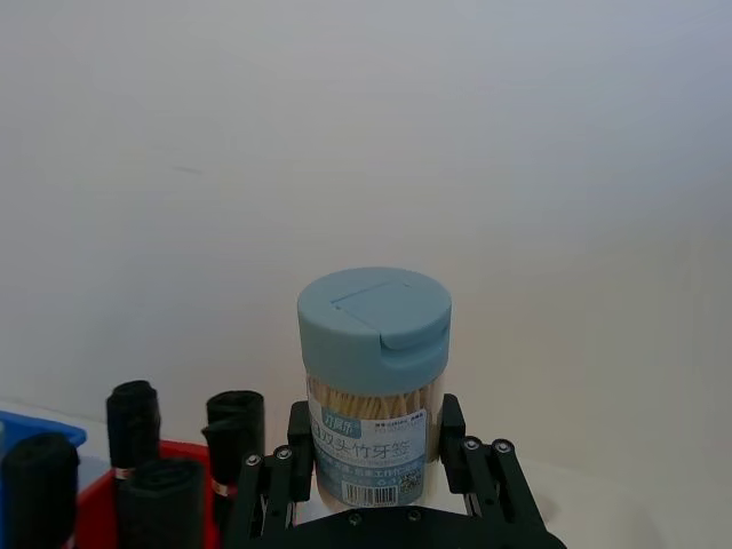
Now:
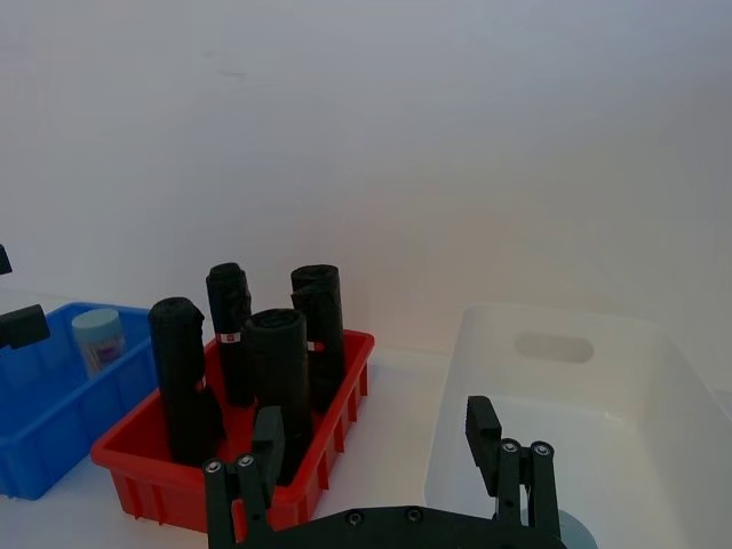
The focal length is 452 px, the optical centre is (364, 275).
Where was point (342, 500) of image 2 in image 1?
out of view
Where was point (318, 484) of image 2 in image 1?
out of view
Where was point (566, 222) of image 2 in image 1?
[527, 351]
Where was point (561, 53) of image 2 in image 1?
[520, 177]
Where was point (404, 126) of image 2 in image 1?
[356, 236]
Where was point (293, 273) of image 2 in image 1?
[209, 402]
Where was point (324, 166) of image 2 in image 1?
[269, 270]
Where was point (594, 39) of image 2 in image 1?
[553, 167]
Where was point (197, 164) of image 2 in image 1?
[132, 256]
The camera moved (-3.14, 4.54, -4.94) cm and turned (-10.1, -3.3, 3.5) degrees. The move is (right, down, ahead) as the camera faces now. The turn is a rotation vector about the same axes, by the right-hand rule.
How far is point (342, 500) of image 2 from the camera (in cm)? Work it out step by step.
Match in image 1: out of view, so can't triangulate
Depth by eye ≈ 39.3 cm
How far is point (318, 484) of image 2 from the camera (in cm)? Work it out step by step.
Match in image 1: out of view, so can't triangulate
Depth by eye ≈ 38.0 cm
